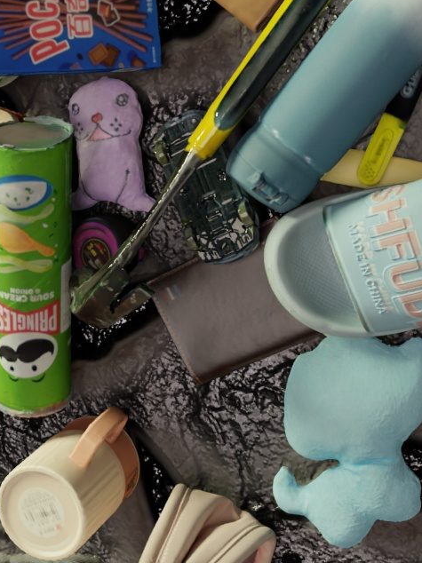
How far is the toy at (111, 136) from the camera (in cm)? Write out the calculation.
Edge pixels: (111, 77), (118, 205)
Real span: about 10.2 cm
Apparent span = sqrt((118 - 111)^2 + (205 - 77)^2) = 128 px
Focal length: about 820 px
Depth = focal length * real span / apparent span = 820 * 10.2 / 128 = 65.3 cm
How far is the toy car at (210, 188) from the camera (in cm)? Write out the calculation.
Edge pixels: (176, 116), (235, 260)
Real span: about 11.9 cm
Apparent span = sqrt((235 - 176)^2 + (260 - 116)^2) = 156 px
Depth = focal length * real span / apparent span = 820 * 11.9 / 156 = 62.6 cm
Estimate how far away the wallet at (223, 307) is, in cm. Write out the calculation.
Edge pixels: (194, 381), (314, 331)
Real span: about 10.1 cm
Apparent span = sqrt((314 - 194)^2 + (381 - 331)^2) = 130 px
Depth = focal length * real span / apparent span = 820 * 10.1 / 130 = 63.7 cm
